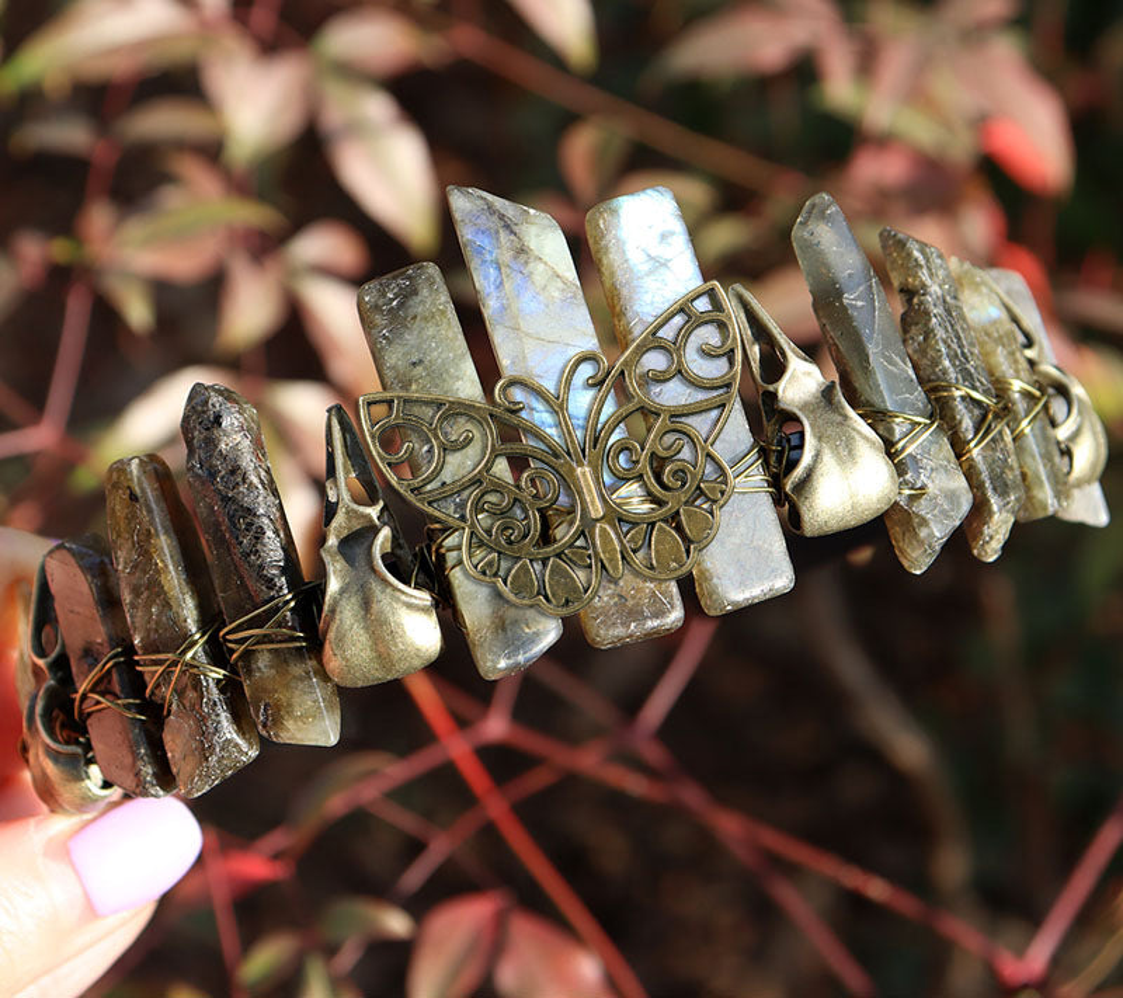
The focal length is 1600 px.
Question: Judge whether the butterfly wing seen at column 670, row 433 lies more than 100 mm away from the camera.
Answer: Yes.

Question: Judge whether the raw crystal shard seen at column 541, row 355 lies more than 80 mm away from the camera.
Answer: Yes.

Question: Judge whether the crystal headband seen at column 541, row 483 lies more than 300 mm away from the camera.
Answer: No.

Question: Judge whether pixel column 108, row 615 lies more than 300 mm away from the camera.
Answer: No.

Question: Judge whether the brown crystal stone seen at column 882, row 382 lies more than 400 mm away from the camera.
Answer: No.

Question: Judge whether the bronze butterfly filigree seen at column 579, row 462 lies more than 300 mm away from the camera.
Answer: No.

